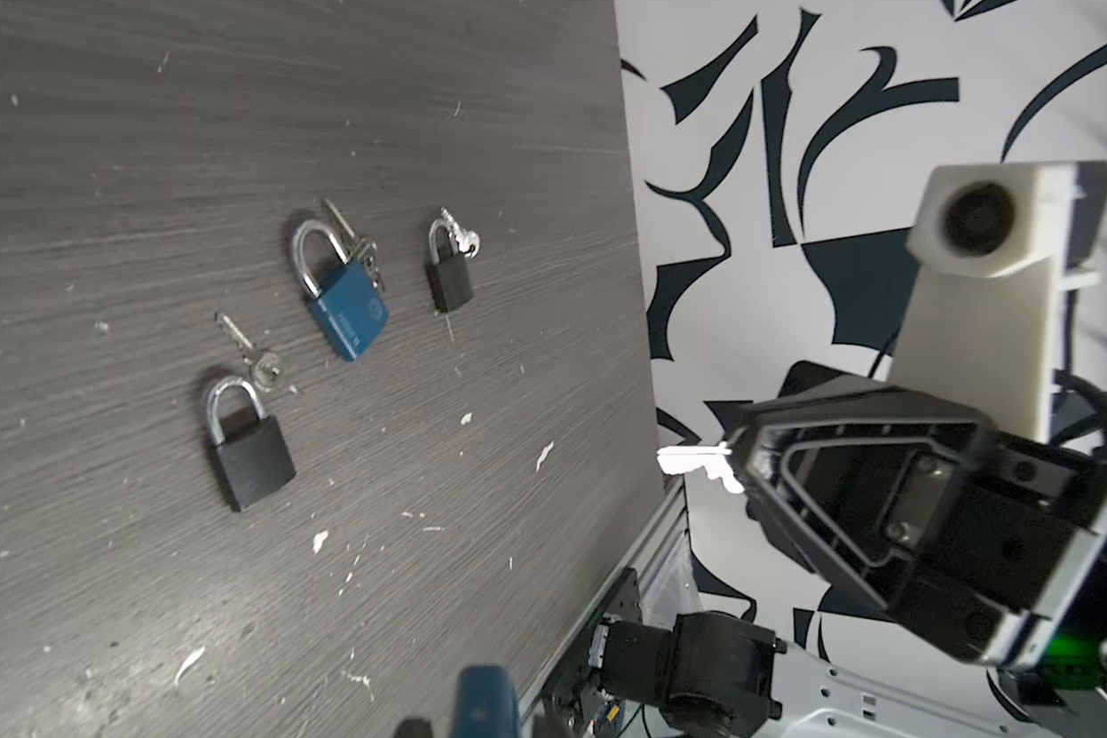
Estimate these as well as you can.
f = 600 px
Query: Of right or left, which half of the picture lacks the silver shackle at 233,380?
A) left
B) right
Result: B
Query: If this picture were rotated 90 degrees clockwise, which of the dark padlock at 251,457 or the blue padlock at 351,313 would be further left?
A) the blue padlock
B) the dark padlock
Result: B
Query: If you crop this photo from the top edge downward, is the dark padlock at 251,457 the last of the two to be cut away, compared with the blue padlock at 351,313?
A) no
B) yes
Result: B
